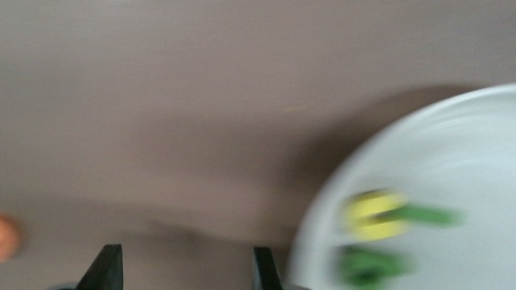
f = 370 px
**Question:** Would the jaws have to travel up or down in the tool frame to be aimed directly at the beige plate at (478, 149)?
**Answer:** up

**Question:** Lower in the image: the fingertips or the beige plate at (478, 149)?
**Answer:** the fingertips

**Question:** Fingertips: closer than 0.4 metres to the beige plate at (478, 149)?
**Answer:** yes

